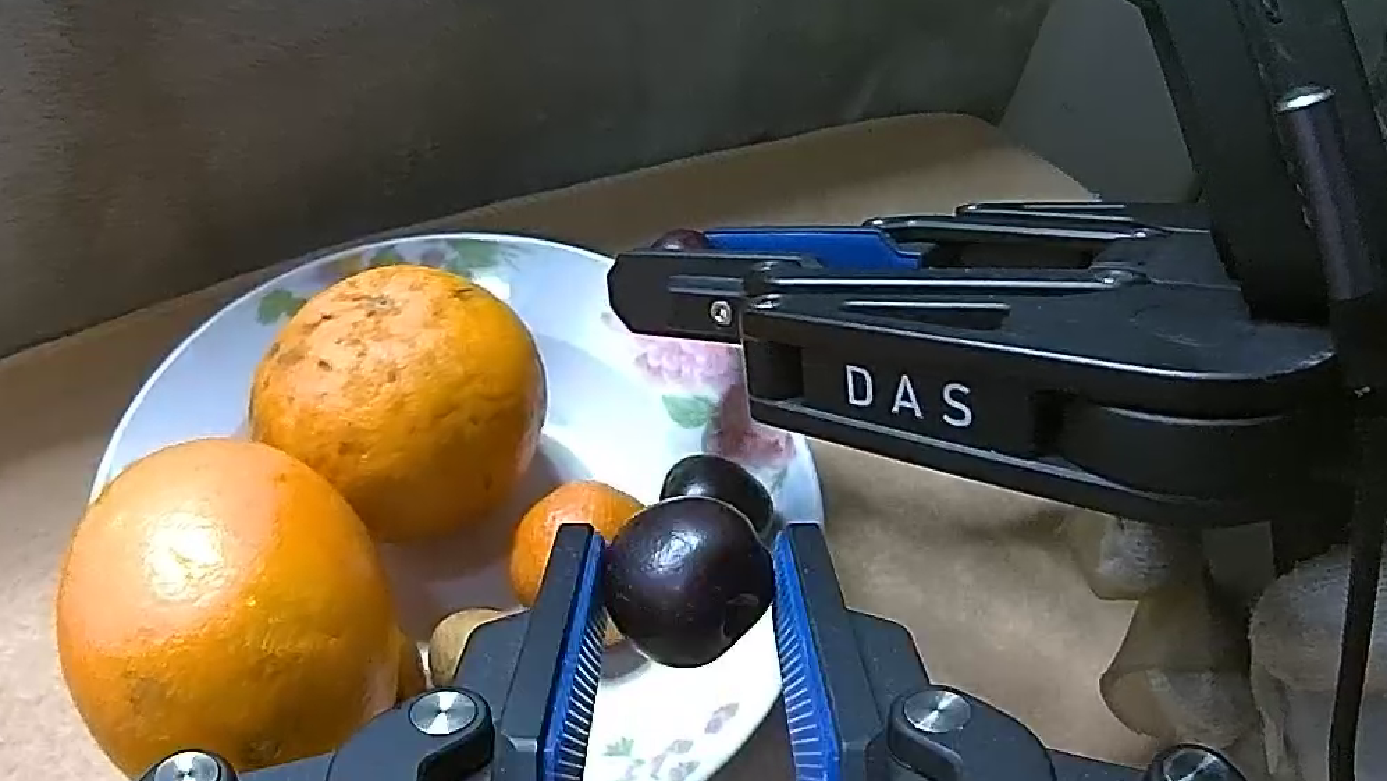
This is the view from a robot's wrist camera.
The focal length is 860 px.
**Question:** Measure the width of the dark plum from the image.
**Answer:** 2.4 cm.

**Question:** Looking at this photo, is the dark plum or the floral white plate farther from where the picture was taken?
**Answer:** The floral white plate.

